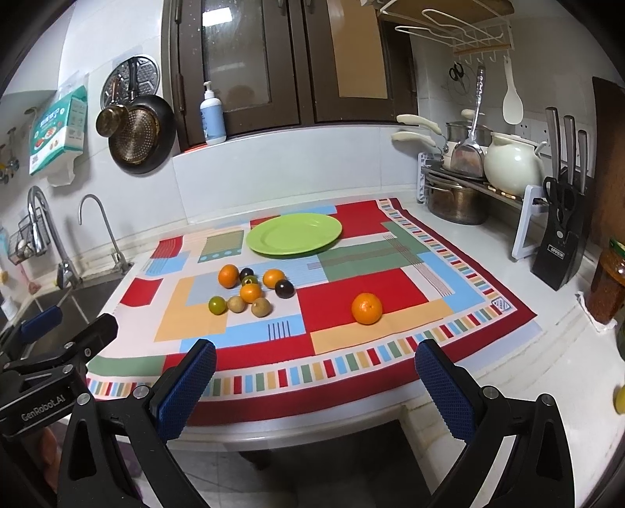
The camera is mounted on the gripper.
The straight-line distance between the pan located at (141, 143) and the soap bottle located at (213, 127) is twenty centimetres.
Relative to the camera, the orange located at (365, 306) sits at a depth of twenty-nine centimetres.
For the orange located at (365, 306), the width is four centimetres.
